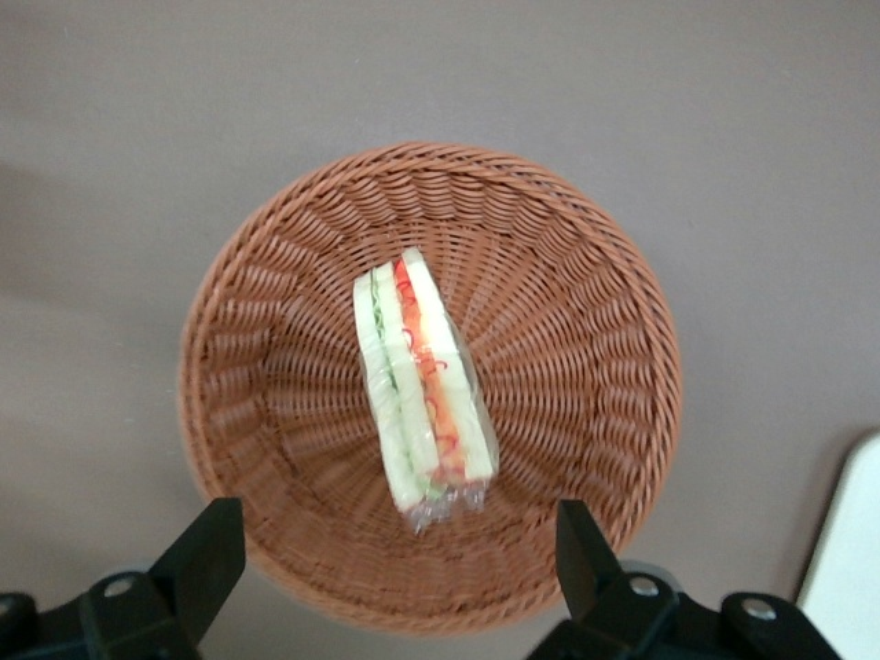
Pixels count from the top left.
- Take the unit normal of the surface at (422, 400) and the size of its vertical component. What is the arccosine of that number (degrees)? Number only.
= 23
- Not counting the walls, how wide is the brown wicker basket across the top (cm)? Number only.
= 27.3
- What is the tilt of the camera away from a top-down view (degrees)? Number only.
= 6
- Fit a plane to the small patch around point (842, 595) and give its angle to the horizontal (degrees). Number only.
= 0
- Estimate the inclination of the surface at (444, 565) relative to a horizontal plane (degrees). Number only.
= 47
